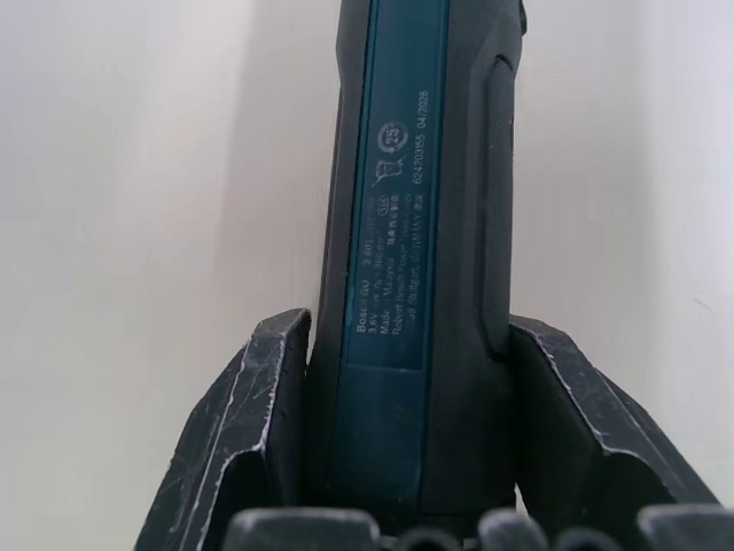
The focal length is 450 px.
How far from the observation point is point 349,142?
82 mm

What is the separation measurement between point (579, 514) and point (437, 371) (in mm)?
28

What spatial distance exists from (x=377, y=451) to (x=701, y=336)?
0.084 m

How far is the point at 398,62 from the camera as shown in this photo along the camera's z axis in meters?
0.080

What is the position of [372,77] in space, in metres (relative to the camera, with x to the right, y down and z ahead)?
(0.000, -0.035, 0.082)

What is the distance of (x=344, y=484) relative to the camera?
0.072 meters

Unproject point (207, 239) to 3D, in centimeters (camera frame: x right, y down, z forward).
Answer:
(-4.3, -0.8, 11.7)

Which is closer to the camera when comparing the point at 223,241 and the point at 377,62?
the point at 377,62

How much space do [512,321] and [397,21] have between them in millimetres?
59

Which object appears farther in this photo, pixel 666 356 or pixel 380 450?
pixel 666 356

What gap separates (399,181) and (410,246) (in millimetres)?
11

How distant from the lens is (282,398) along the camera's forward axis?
0.223 feet

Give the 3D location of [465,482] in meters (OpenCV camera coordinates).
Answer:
(0.015, 0.033, 0.071)

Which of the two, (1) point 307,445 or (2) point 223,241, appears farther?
(2) point 223,241

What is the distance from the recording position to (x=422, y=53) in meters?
0.080

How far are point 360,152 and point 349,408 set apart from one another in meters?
0.044

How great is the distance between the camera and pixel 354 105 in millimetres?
83

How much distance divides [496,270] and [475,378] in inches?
0.73

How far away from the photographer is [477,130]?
0.258 feet

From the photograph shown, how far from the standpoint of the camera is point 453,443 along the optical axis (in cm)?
7.1

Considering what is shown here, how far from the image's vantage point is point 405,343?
0.073 meters
